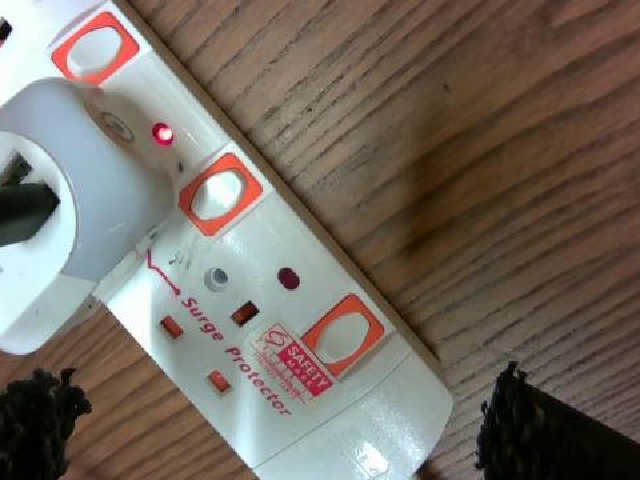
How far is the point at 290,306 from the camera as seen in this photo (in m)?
0.125

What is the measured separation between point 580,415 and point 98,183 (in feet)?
0.333

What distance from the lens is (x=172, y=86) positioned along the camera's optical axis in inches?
4.72

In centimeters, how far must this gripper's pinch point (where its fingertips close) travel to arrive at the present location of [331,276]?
4.1

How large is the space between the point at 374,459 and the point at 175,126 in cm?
11.4

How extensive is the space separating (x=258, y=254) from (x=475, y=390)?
0.088 m

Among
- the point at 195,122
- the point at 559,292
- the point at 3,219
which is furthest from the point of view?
the point at 559,292

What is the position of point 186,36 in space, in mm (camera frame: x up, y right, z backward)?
(66, -44, -136)

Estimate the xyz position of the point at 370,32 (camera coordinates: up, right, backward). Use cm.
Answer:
(6.2, 1.5, -13.1)

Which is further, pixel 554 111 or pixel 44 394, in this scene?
pixel 554 111

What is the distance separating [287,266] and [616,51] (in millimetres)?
109

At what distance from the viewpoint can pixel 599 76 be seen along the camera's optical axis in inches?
5.02

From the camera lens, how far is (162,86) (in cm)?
11.9

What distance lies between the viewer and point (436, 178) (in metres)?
0.137

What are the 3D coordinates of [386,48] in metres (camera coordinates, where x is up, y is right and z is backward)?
(0.057, 0.019, -0.131)

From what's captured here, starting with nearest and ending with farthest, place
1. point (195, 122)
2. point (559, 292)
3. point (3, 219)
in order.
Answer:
1. point (3, 219)
2. point (195, 122)
3. point (559, 292)

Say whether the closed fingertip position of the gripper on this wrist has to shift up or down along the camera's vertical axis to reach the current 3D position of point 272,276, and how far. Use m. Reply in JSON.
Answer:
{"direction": "up", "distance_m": 0.024}

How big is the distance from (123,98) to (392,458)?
0.130m

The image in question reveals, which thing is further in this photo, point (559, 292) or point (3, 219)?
point (559, 292)

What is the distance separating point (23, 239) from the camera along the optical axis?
8.8cm

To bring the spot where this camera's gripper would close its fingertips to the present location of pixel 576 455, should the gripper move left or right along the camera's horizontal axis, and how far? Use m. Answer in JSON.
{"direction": "right", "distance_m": 0.049}

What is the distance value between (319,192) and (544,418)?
0.088 m

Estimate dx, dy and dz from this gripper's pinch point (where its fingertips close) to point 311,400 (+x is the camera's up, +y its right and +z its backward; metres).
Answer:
(-0.013, 0.006, -0.034)

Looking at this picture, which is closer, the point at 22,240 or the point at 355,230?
the point at 22,240

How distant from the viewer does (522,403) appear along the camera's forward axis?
0.087 meters

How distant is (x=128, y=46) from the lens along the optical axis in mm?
118

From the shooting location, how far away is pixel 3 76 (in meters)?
0.119
